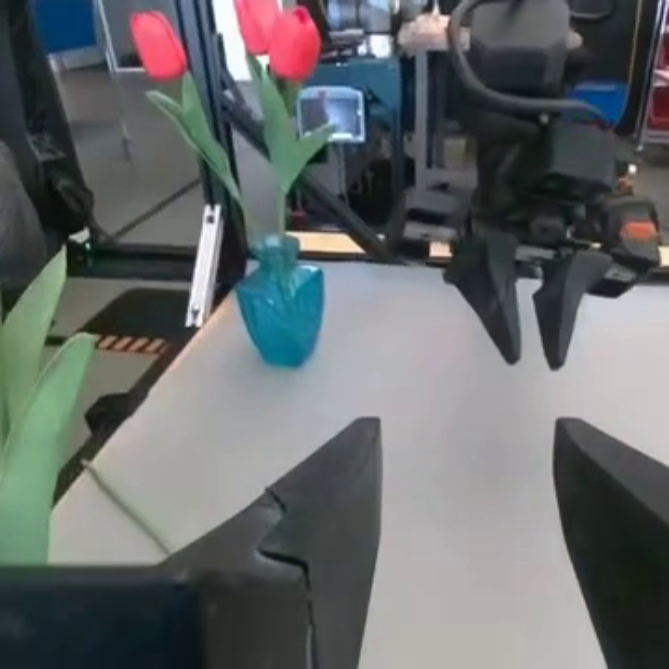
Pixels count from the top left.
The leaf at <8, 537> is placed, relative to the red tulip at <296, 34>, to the left in this shot.
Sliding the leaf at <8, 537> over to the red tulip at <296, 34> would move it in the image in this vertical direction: up.
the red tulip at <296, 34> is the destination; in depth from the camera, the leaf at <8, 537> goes farther
